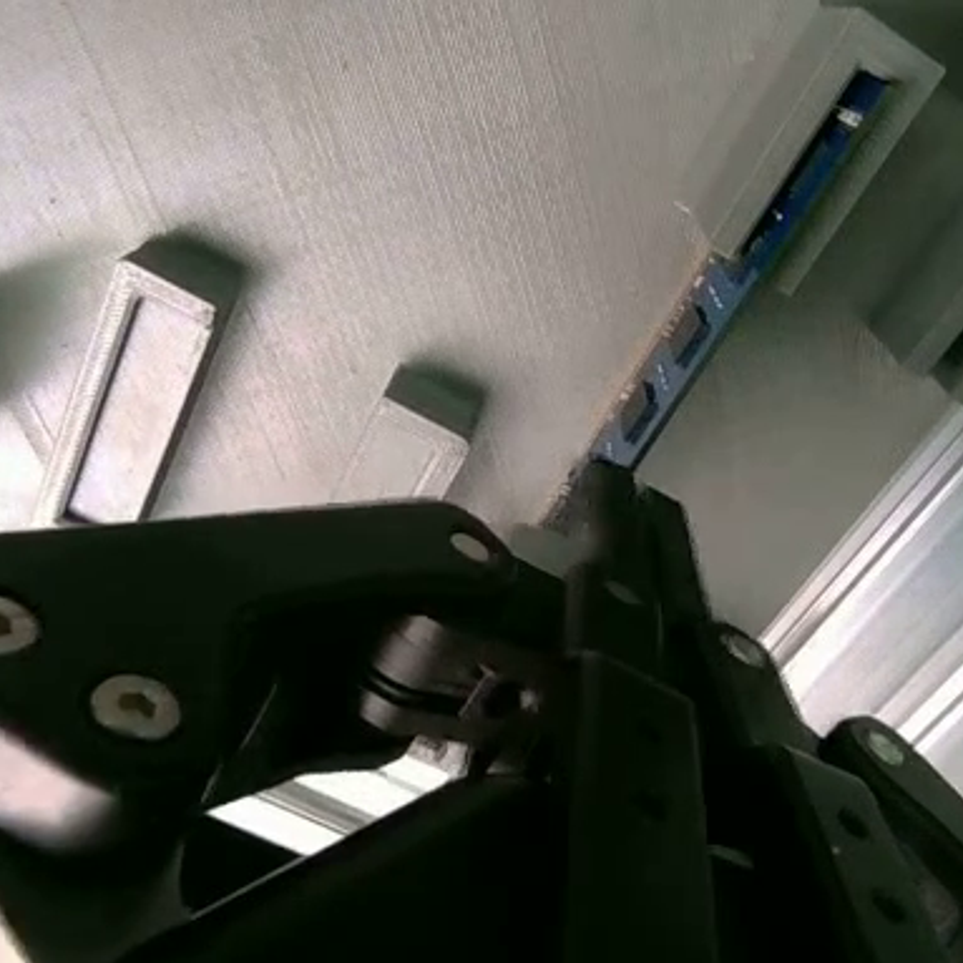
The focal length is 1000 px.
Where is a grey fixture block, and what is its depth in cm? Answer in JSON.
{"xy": [172, 295], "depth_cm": 16.1}
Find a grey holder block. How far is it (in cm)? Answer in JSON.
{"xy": [411, 451], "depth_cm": 17.5}
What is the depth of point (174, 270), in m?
0.16
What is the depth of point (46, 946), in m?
0.07
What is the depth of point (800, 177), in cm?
13.8
